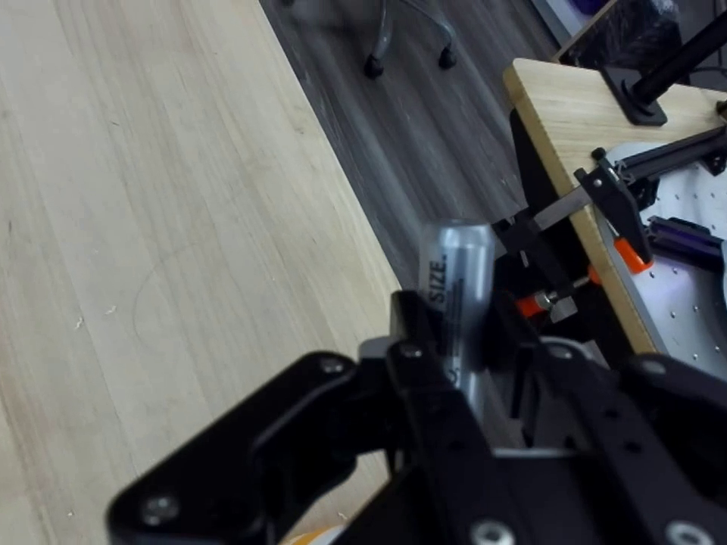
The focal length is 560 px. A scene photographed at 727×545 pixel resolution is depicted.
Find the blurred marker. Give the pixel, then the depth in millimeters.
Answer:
[460,266], 154 millimeters

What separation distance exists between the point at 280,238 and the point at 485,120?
1.897 meters

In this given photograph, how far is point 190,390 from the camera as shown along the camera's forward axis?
0.933ft

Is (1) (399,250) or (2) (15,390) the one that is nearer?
(2) (15,390)

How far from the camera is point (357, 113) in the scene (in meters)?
1.781

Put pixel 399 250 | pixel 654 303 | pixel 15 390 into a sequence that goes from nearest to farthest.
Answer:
pixel 15 390, pixel 654 303, pixel 399 250

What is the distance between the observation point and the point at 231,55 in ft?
1.312

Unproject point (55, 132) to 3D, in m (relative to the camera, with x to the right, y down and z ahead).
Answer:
(-0.174, -0.079, 0.311)

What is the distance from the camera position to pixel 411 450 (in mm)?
93

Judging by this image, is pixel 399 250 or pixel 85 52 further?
pixel 399 250

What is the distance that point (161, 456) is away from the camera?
265 mm

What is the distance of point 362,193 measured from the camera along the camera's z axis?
163.8 cm

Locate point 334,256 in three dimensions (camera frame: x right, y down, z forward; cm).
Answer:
(-1.9, -1.1, 36.5)

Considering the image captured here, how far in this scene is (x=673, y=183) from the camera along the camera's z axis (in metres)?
0.617

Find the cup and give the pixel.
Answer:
[310, 539]

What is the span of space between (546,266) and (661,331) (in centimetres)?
12.4

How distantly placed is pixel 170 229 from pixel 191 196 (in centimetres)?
2.8

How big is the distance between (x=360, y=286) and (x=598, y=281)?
0.912ft

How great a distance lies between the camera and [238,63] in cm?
39.9
